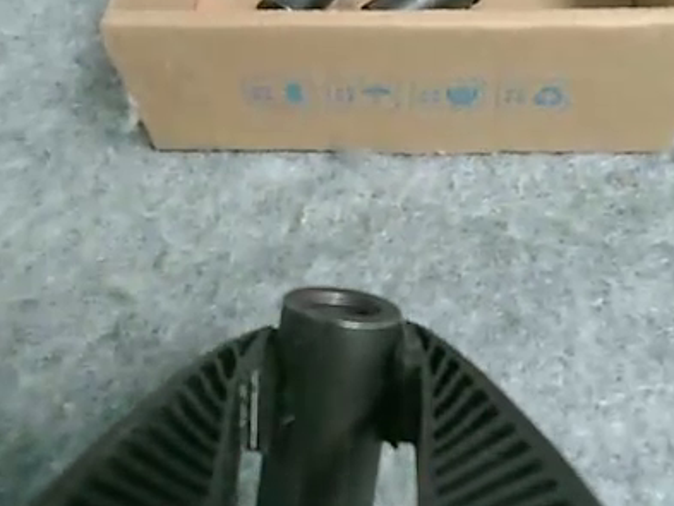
What's the distance from my viewpoint to the surface at (206,7)? Use a full sentence.
Answer: The surface at (206,7) has a depth from the camera of 25.8 centimeters.
Can you estimate how far the surface at (397,433) is from the surface at (590,441)? Reply in plain English.
Answer: Straight-line distance, the surface at (590,441) to the surface at (397,433): 7.3 centimeters.
how far is it the surface at (645,359) to the surface at (206,7)
Use a full sentence.
Answer: In the real scene, the surface at (645,359) and the surface at (206,7) are separated by 17.6 centimeters, point to point.
Estimate how far from the lens the surface at (491,277) is. Use a full sentence.
Answer: From the lens, the surface at (491,277) is about 19.8 centimeters away.
Looking at this photo, what's the depth of the surface at (590,441)? Use a full sentence.
Answer: From where the picture was taken, the surface at (590,441) is about 17.5 centimeters away.
What distance separates the surface at (397,433) from the camera? Use a full sentence.
Answer: The range from the camera to the surface at (397,433) is 12.2 centimeters.
Tell me: the surface at (645,359) or the surface at (83,170), which is nearer the camera? Use a full sentence.
Answer: Between the surface at (645,359) and the surface at (83,170), the lens is nearest to the surface at (645,359).
